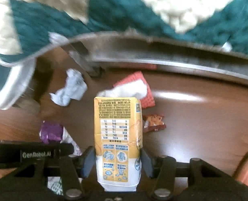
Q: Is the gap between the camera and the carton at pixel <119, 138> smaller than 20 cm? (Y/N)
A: Y.
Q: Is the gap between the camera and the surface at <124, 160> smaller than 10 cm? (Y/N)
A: N.
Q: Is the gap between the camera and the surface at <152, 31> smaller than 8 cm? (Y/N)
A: N.
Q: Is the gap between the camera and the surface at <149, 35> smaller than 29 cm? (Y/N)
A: Y.
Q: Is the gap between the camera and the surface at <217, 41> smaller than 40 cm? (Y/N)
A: Y.
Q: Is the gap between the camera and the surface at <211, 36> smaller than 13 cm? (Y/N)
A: N.
